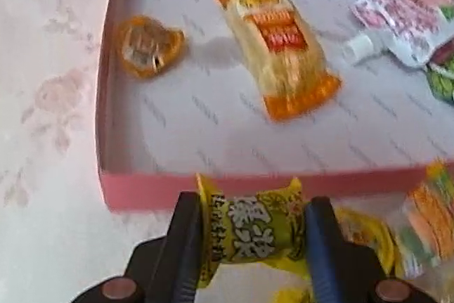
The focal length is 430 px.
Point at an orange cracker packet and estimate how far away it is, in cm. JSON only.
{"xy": [279, 51], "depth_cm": 23.3}
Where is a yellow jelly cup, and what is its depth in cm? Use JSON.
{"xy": [367, 228], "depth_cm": 17.3}
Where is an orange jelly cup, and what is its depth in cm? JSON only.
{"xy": [149, 48], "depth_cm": 22.5}
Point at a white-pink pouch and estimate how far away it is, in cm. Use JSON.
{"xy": [405, 23], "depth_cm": 26.6}
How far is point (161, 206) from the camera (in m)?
0.179
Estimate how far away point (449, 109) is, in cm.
25.7
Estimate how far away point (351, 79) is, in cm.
25.8
